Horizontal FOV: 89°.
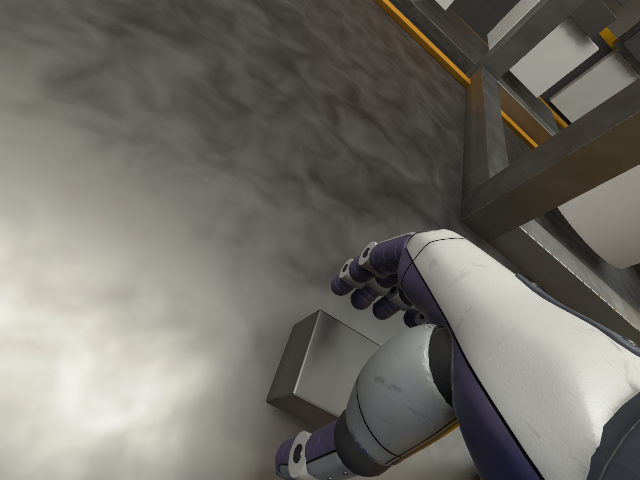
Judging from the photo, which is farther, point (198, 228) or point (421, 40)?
point (421, 40)

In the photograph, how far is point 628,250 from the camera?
620 millimetres

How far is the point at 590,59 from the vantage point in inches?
133.95

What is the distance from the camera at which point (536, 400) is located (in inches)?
2.50

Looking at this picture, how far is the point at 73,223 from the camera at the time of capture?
0.208 metres

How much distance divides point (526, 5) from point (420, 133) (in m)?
2.032

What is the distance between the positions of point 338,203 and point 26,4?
313 millimetres

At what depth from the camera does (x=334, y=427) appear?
0.120 m

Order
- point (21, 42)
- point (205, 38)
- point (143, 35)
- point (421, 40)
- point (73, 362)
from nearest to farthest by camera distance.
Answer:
point (73, 362) < point (21, 42) < point (143, 35) < point (205, 38) < point (421, 40)

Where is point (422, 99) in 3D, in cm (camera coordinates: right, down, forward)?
(20.3, -27.8, 64.8)

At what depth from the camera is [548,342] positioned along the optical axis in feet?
0.226

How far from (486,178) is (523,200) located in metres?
0.080

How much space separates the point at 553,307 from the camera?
0.268 feet

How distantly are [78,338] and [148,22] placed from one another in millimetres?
317

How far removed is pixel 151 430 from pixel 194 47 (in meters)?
0.359

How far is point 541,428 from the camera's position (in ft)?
0.199

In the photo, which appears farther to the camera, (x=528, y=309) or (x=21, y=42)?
(x=21, y=42)

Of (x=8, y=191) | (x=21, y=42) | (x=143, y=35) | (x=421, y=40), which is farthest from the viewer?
(x=421, y=40)

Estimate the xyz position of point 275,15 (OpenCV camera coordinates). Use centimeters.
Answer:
(-6.6, -33.4, 48.6)

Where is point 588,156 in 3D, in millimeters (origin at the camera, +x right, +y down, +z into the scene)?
(308, -96, 375)

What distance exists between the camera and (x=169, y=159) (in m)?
0.268

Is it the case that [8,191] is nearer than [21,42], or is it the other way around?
[8,191]

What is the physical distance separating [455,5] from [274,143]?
13.691 ft
